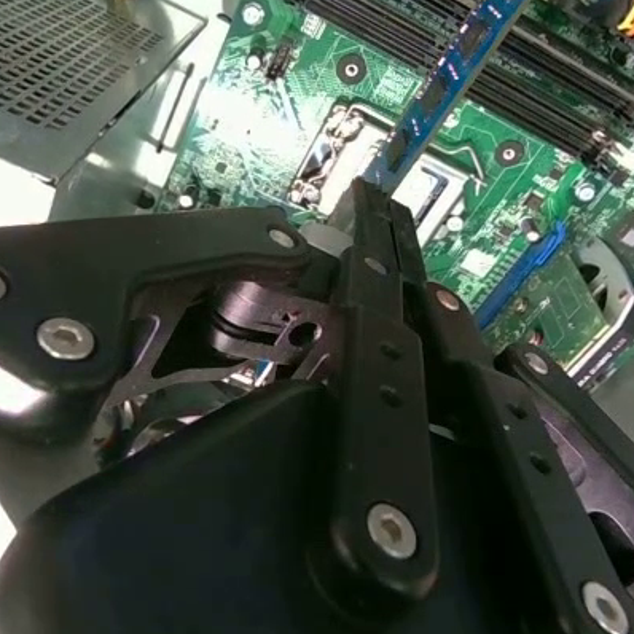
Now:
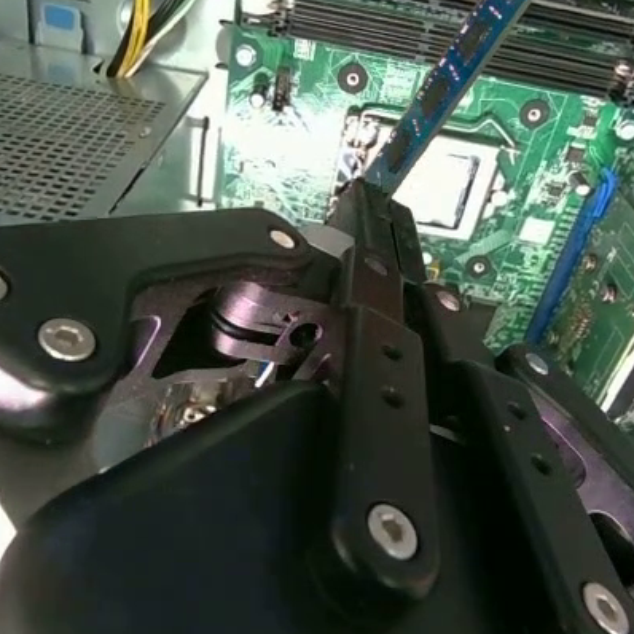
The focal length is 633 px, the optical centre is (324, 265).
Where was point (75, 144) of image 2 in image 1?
[67, 50]
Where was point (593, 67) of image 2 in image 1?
[574, 126]
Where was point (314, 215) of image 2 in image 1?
[273, 192]
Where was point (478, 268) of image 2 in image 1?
hidden
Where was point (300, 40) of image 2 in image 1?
[312, 16]
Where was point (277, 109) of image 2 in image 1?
[270, 77]
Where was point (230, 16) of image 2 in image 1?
out of view
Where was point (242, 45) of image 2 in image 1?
[253, 3]
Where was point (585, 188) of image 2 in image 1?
[534, 235]
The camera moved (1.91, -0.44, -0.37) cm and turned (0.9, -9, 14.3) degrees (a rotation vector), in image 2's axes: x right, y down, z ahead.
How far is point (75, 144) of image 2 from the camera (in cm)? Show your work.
Match in image 1: (67, 50)
Lens distortion: small
With the camera's turn undone = (67, 50) rotated by (-0.9, 9, -14.3) degrees = (136, 126)
Disparity in x = 136 - 75 = 61 px
Pixels from centre = 136 - 324 = -188 px
Depth = (focal length * move right - pixels from centre * move ahead) / disparity = (633 * 1.91 - (-188) * (-0.37)) / 61 = (1209.03 - 69.56) / 61 = 1139.47 / 61 = 18.7 cm
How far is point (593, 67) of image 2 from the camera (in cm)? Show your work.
Match in image 1: (574, 126)
Lens distortion: small
With the camera's turn undone = (574, 126) rotated by (-0.9, 9, -14.3) degrees = (650, 52)
Disparity in x = 650 - 593 = 57 px
Pixels from centre = 650 - 324 = 326 px
Depth = (focal length * move right - pixels from centre * move ahead) / disparity = (633 * 1.91 - 326 * (-0.37)) / 57 = (1209.03 - (-120.62)) / 57 = 1329.65 / 57 = 23.3 cm
